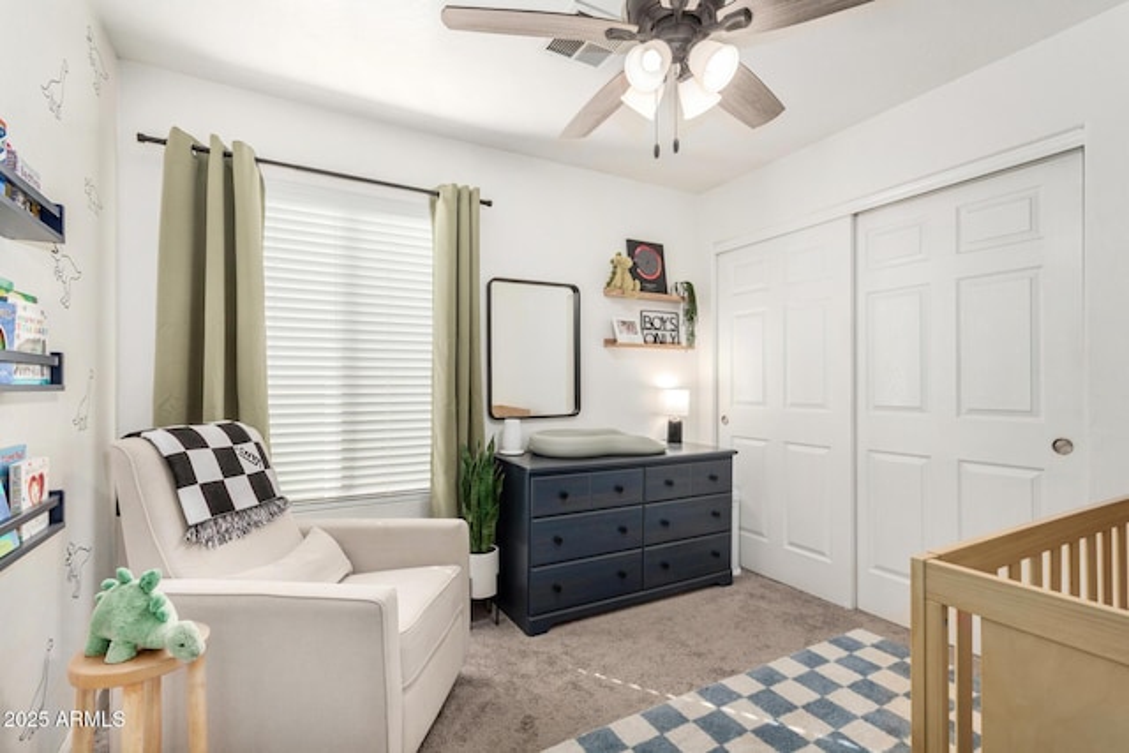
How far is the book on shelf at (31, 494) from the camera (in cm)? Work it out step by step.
Edges: (28, 457), (28, 539)
Actual size ~ 19.3 cm
Apparent size = 539 - 457 = 82 px
Focal length ~ 530 px
Depth = focal length * actual size / apparent size = 530 * 19.3 / 82 = 124.7 cm
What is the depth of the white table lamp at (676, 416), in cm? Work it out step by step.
Edges: (676, 387), (676, 445)
Actual size ~ 36.6 cm
Apparent size = 445 - 387 = 58 px
Depth = focal length * actual size / apparent size = 530 * 36.6 / 58 = 334.4 cm
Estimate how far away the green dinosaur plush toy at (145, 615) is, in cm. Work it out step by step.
Edges: (87, 636), (206, 636)
Actual size ~ 25.5 cm
Apparent size = 206 - 87 = 119 px
Depth = focal length * actual size / apparent size = 530 * 25.5 / 119 = 113.6 cm
